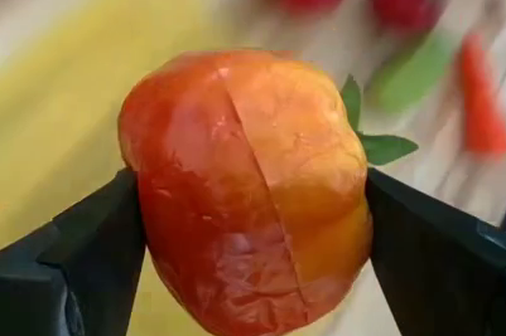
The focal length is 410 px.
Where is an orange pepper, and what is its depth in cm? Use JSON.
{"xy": [249, 191], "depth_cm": 8.6}
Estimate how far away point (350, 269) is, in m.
0.09
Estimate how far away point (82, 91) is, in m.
0.28
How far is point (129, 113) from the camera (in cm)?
10.4
